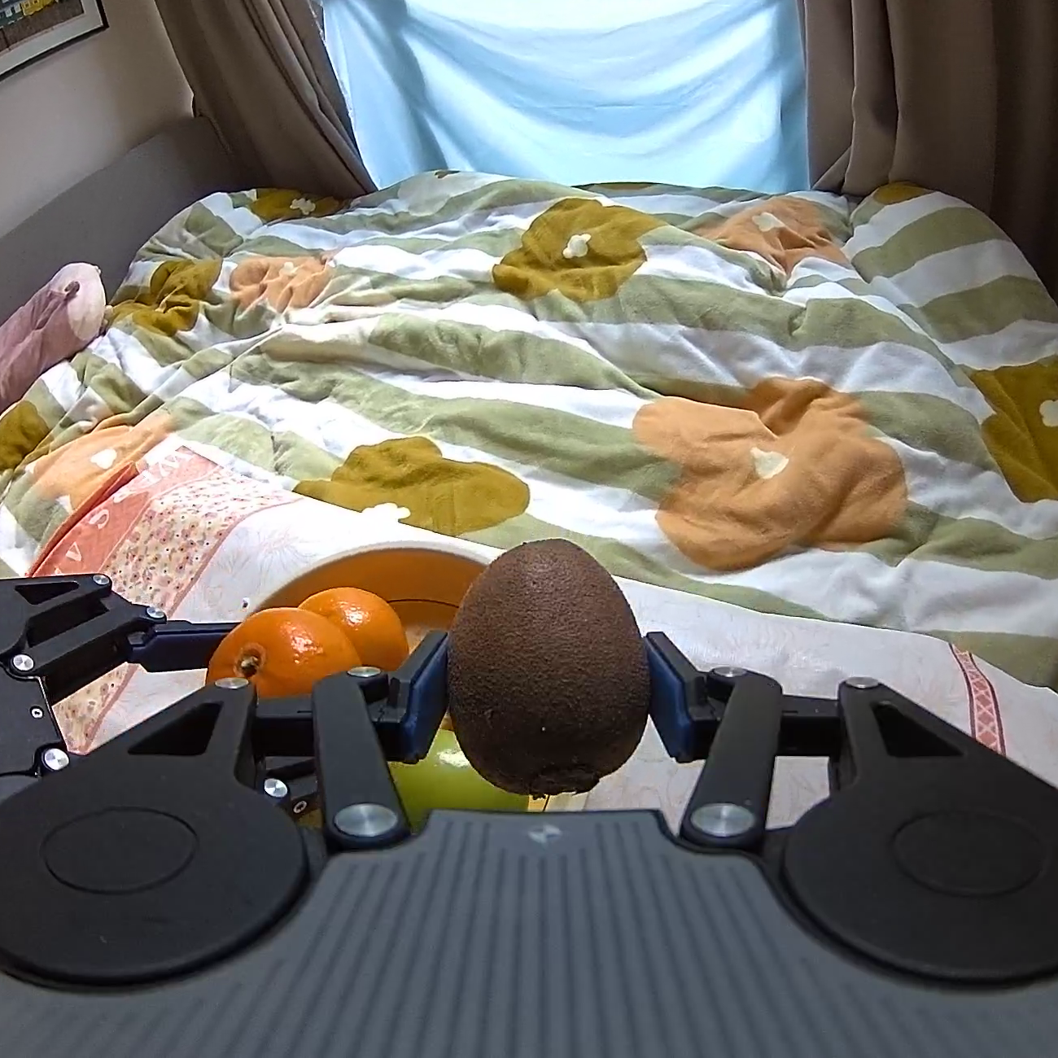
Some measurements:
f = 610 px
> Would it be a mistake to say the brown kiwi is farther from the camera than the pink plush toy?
yes
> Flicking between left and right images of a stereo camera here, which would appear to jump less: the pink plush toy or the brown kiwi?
the pink plush toy
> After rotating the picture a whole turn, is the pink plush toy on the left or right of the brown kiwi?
left
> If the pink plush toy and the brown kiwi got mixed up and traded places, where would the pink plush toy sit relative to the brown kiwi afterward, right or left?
right
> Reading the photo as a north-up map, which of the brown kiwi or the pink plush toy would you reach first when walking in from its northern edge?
the pink plush toy
